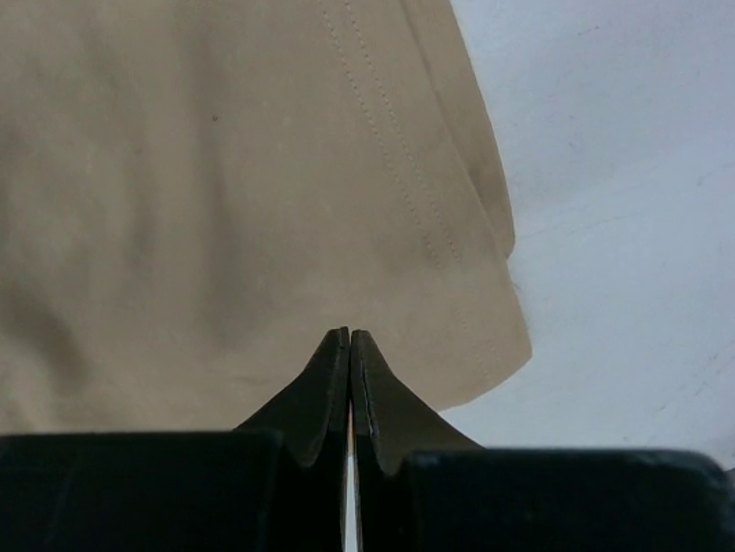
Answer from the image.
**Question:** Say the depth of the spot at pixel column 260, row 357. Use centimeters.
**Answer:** Close to 19.0 centimeters.

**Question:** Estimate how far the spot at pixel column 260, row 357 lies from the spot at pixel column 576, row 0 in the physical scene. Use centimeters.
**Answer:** Best guess: 15.2 centimeters.

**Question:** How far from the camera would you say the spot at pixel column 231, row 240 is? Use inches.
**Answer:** The camera is 6.7 inches from the spot at pixel column 231, row 240.

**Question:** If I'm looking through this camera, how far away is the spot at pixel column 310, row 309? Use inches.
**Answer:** Its depth is about 7.3 inches.

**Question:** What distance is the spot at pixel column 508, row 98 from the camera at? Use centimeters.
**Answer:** 17.1 centimeters, roughly.

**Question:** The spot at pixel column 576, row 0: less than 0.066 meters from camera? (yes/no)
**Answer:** No.

